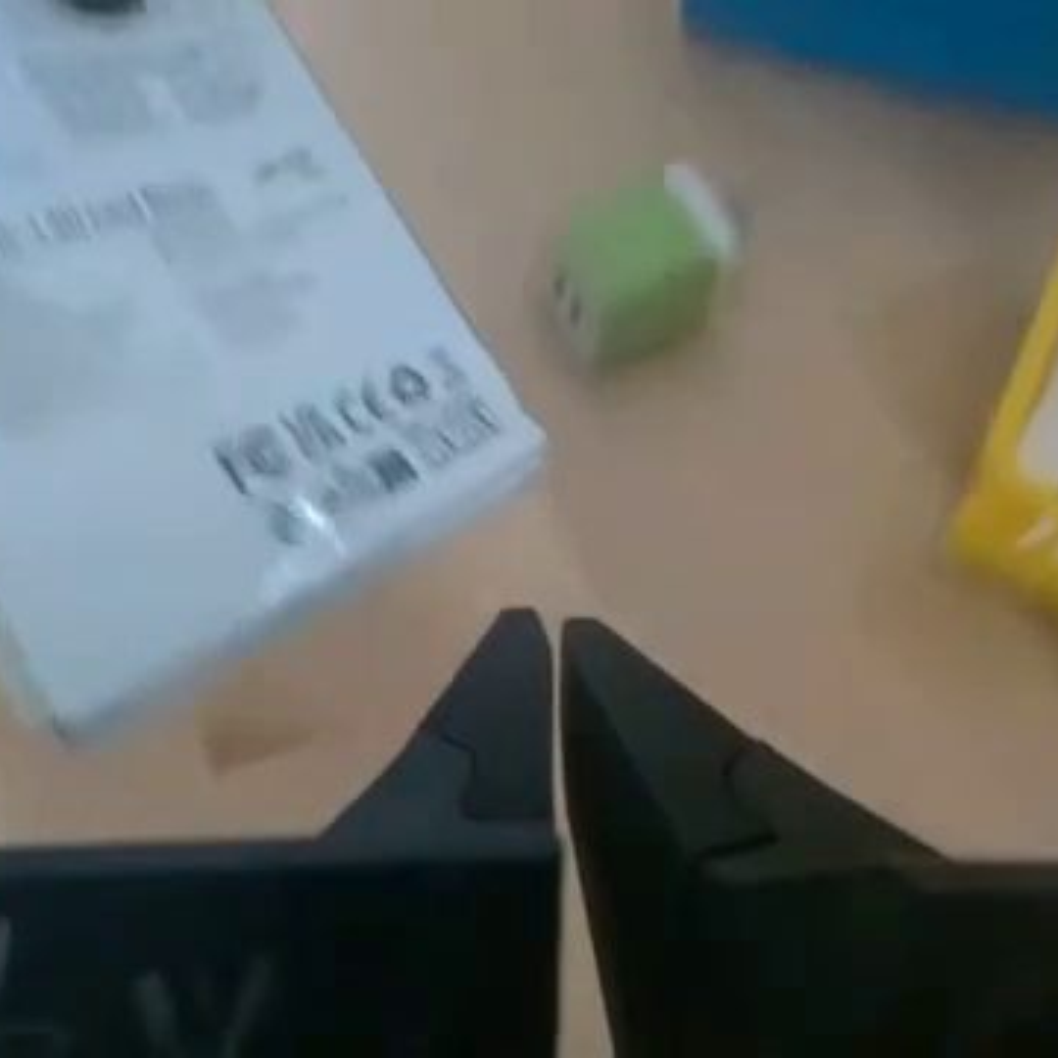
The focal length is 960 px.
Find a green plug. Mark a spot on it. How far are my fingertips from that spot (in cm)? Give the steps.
Where the fingertips would meet: pixel (565, 691), depth ≈ 10.9 cm
Green plug: pixel (648, 239), depth ≈ 22.7 cm
Forward = object depth − fingertip depth = 22.7 − 10.9 = 11.8 cm
Right of the fingertips ≈ 3.1 cm
Down from the fingertips ≈ -8.7 cm
Distance = √(forward² + right² + down²) = √(11.8² + 3.1² + (-8.7)²) = 15.0 cm
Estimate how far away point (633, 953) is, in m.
0.075
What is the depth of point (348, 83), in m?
0.291
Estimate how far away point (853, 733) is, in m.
0.212
